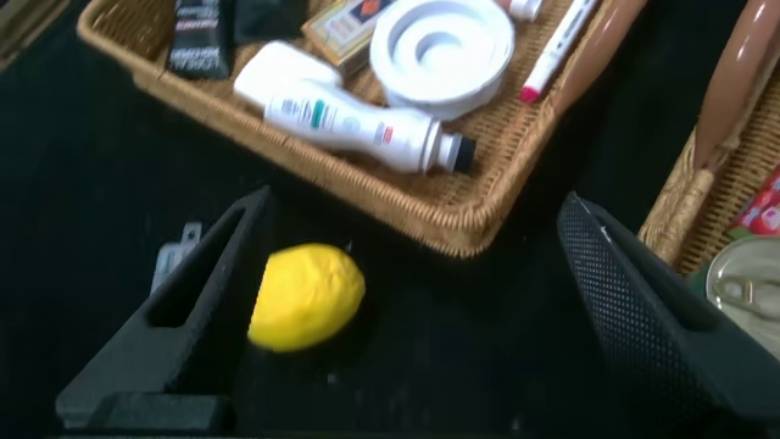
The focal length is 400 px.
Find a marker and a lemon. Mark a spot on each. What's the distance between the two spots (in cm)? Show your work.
Marker: at (551, 60), depth ≈ 28.6 cm
Lemon: at (312, 287), depth ≈ 23.3 cm
Gap in the image plane ≈ 22.6 cm
Depth gap = 28.6 - 23.3 = 5.3 cm
Total distance = sqrt(gap in the image plane^2 + depth gap^2) = sqrt(22.6^2 + 5.3^2) = 23.2 cm
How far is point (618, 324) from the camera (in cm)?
9.5
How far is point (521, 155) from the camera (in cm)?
22.0
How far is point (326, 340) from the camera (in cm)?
27.5
